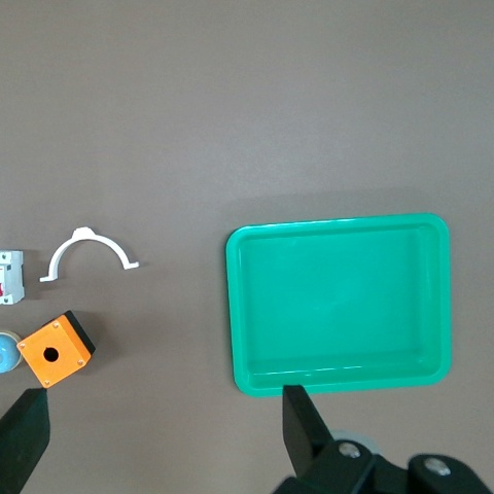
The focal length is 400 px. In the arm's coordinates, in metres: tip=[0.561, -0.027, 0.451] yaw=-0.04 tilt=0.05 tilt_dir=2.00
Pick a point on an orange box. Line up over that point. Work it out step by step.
Orange box: at (60, 349)
Going straight down, the gripper lands at: (188, 266)
Gap right in the image ≈ -0.183 m
Gap up in the image ≈ -0.110 m
Image right, in the arm's axes = (cos(yaw), sin(yaw)) = (cos(-0.04), sin(-0.04)) = (0.999, -0.040)
Image up, in the arm's axes = (-sin(yaw), cos(yaw)) = (0.040, 0.999)
Move = gap right · image right + gap up · image up = -0.183 · (0.999, -0.040) + (-0.110) · (0.040, 0.999) = (-0.187, -0.103) m
Goal = tip + move = (0.561, -0.027) + (-0.187, -0.103) = (0.374, -0.130) m
Distance to move = √((-0.187)² + (-0.103)²) = 0.213 m
Already lined up (within 0.02 m)? 0.213 ≥ 0.02, so no
